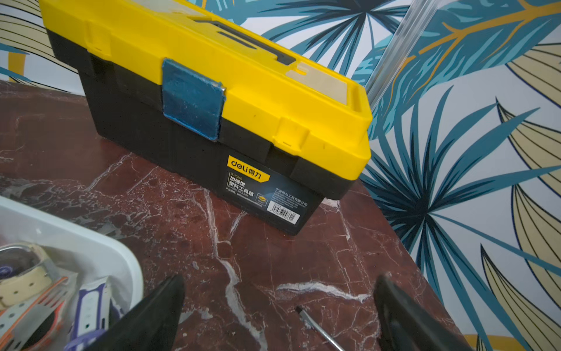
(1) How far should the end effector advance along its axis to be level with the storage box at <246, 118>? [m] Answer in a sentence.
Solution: For the fingertips to be even with the storage box at <246, 118>, the arm must advance 0.13 m.
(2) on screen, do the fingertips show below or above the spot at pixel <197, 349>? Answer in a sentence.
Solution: The fingertips appear above the spot at pixel <197, 349> in the image.
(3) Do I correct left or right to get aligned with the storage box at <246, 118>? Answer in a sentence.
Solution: To bring the tool in line with the storage box at <246, 118>, nudge it left.
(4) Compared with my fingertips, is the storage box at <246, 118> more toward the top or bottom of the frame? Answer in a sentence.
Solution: The storage box at <246, 118> is closer to the top edge than the fingertips.
